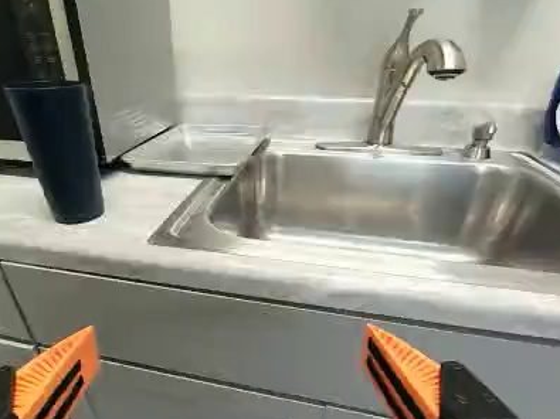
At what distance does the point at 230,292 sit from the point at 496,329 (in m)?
0.269

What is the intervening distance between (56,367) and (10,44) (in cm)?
56.5

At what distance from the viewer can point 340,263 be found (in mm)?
384

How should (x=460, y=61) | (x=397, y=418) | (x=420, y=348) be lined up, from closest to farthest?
(x=397, y=418) < (x=420, y=348) < (x=460, y=61)

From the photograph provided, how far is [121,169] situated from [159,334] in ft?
1.152

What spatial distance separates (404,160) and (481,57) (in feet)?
0.907

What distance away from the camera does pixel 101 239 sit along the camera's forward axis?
0.401 m

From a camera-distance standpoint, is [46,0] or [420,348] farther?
[46,0]

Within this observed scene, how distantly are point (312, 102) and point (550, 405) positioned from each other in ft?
2.326

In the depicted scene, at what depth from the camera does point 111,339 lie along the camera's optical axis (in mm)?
429

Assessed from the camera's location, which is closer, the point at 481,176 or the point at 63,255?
the point at 63,255

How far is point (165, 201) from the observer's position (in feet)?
1.689

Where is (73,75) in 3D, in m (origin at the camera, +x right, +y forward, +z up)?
(-0.305, 0.490, 0.197)

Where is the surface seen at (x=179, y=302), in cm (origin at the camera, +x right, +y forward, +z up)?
(-12.2, 38.6, -11.3)

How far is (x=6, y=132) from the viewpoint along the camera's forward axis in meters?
0.541

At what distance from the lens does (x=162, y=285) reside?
0.383m

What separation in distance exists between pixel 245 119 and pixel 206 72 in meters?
0.153

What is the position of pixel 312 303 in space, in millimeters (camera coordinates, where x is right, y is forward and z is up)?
(35, 365, -103)

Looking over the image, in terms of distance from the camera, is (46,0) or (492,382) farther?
(46,0)

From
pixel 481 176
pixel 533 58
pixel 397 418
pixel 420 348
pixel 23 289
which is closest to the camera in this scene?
pixel 397 418

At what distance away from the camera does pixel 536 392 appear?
0.379m

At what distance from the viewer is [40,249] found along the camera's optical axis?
38.4cm

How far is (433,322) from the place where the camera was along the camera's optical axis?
358mm
